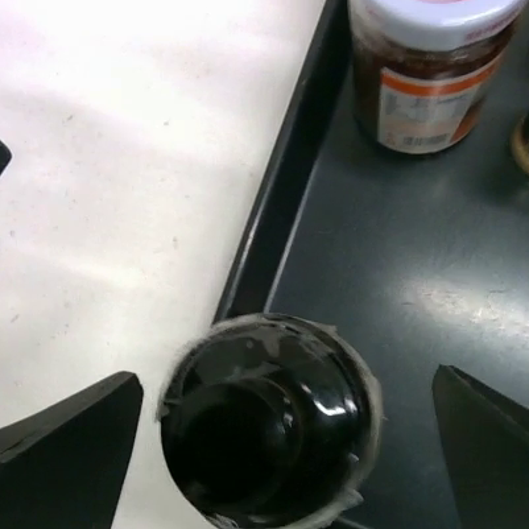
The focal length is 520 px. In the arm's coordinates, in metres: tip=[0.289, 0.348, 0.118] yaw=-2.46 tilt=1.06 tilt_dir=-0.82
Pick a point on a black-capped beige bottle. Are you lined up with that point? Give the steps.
Black-capped beige bottle: at (264, 421)
Where the gripper would land, going straight down: (285, 381)
Offset right in the image ~ 0.002 m
Offset up in the image ~ -0.010 m
Image right, in the arm's axes = (cos(yaw), sin(yaw)) = (cos(-2.46), sin(-2.46)) = (-0.777, -0.630)
Image up, in the arm's axes = (-sin(yaw), cos(yaw)) = (0.630, -0.777)
Move = offset right * image right + offset up * image up = 0.002 * (-0.777, -0.630) + (-0.010) * (0.630, -0.777) = (-0.008, 0.007) m
Goal = tip + move = (0.289, 0.348) + (-0.008, 0.007) = (0.281, 0.355) m
Distance to move = sqrt((-0.008)**2 + 0.007**2) = 0.011 m
Lined up (within 0.02 m)? 0.011 < 0.02, so yes
